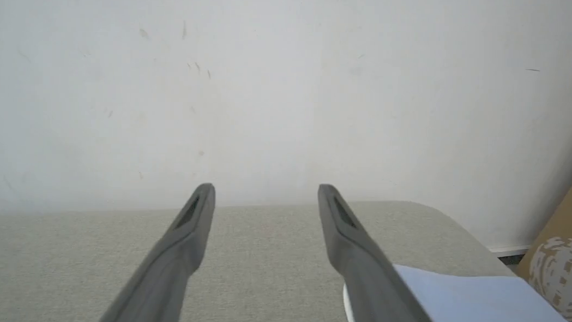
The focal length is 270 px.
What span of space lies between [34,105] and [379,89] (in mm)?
629

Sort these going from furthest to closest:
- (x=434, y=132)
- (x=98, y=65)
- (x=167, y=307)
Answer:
1. (x=434, y=132)
2. (x=98, y=65)
3. (x=167, y=307)

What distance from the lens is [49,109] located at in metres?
0.444

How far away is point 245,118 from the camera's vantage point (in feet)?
1.675

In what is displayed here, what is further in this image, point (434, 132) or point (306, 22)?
point (434, 132)

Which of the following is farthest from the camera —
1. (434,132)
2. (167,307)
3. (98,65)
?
(434,132)

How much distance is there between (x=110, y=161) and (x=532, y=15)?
2.756ft

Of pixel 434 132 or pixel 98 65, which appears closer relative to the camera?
pixel 98 65

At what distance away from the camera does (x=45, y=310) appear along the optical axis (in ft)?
0.790

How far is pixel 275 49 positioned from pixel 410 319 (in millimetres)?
468

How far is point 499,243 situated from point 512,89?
0.436 metres

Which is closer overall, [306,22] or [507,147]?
[306,22]

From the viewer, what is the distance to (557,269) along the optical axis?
63.9 centimetres

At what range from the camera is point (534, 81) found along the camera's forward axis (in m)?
0.556

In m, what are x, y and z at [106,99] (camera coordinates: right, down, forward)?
(-0.321, -0.109, 0.454)

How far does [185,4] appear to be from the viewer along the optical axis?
0.415 metres

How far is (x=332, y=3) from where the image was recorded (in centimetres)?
44.6

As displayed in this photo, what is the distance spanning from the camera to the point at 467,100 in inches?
21.85

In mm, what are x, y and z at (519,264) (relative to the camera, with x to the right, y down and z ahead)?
(614, 272, 726)

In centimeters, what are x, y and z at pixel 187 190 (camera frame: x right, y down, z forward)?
(-20.8, 6.3, 55.4)

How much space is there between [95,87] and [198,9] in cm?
22.5

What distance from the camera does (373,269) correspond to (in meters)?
0.071

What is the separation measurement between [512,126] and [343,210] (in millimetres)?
694
